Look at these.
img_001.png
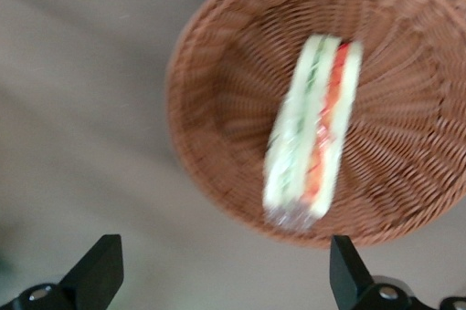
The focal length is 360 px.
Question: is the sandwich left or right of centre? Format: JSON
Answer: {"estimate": "right"}

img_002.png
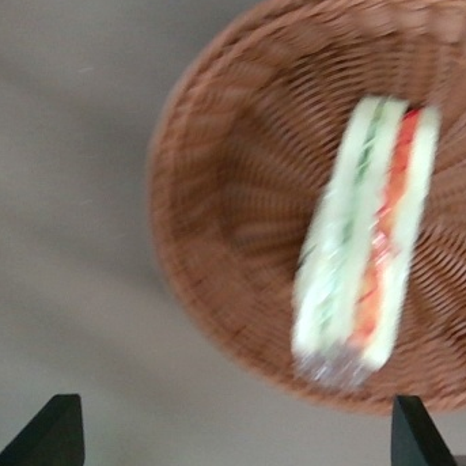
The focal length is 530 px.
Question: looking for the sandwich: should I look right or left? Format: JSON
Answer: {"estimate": "right"}

